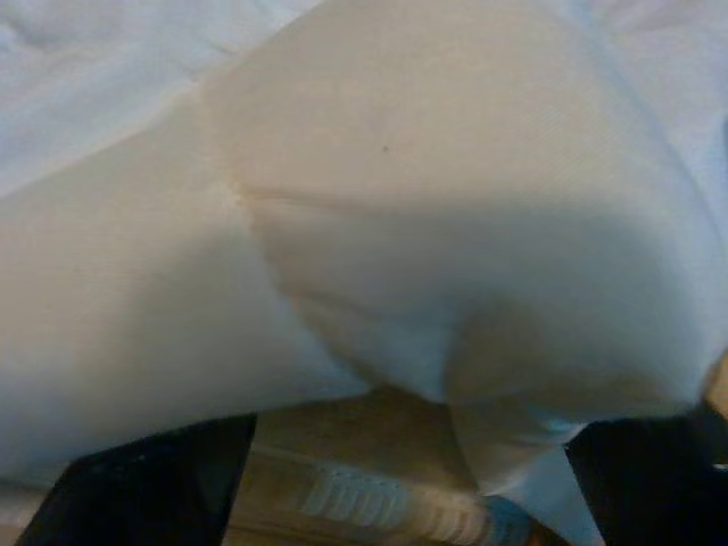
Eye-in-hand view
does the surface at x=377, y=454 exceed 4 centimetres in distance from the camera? Yes.
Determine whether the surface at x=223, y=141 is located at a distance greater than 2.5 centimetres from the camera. Yes.
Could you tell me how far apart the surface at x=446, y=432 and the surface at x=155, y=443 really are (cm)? Roughly 5.4 centimetres in a straight line.
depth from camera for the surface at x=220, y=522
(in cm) That's 7.4 centimetres.
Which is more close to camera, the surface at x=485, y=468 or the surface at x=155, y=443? The surface at x=155, y=443, by the look of it.
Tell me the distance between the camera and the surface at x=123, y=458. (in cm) About 6.0 centimetres from the camera.
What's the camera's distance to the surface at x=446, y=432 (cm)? About 9.0 centimetres.
